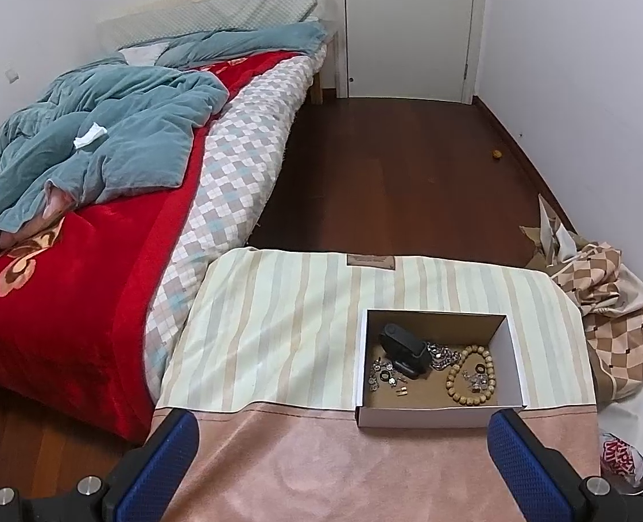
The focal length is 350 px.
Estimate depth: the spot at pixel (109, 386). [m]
0.458 m
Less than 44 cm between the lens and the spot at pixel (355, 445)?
yes
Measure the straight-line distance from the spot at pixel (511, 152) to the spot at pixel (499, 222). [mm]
657 mm
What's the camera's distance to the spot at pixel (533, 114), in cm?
136.2 cm
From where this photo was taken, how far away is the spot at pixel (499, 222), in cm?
126.7 cm
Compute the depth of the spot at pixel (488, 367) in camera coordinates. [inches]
15.4 in
